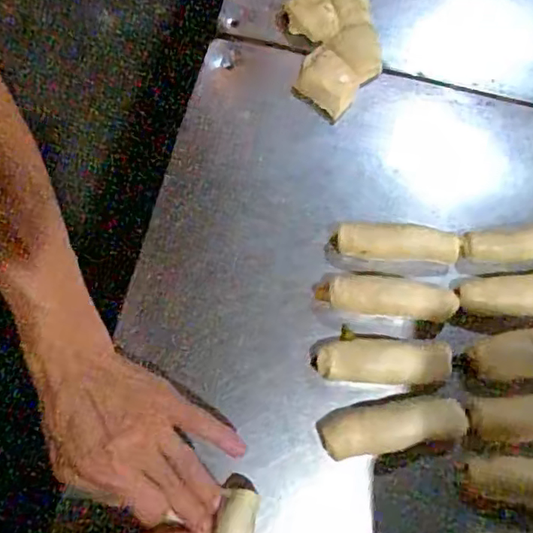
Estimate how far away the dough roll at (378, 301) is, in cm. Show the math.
Opposite edges: (314, 291), (459, 303)
Physical size ≈ 12.0 cm
Size in the image = √((459 - 314)² + (303 - 291)²) = 145 px
Focal length ≈ 590 px
Distance from the camera = focal length · physical size / size in the image = 590 · 12.0 / 145 = 48.8 cm
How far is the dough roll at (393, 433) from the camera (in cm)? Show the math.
Opposite edges: (318, 439), (466, 413)
Physical size ≈ 11.4 cm
Size in the image = √((466 - 318)² + (439 - 413)²) = 150 px
Distance from the camera = focal length · physical size / size in the image = 590 · 11.4 / 150 = 44.8 cm
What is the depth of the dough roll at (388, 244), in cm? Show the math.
Opposite edges: (330, 240), (461, 246)
Physical size ≈ 11.2 cm
Size in the image = √((461 - 330)² + (246 - 240)²) = 131 px
Distance from the camera = focal length · physical size / size in the image = 590 · 11.2 / 131 = 50.4 cm
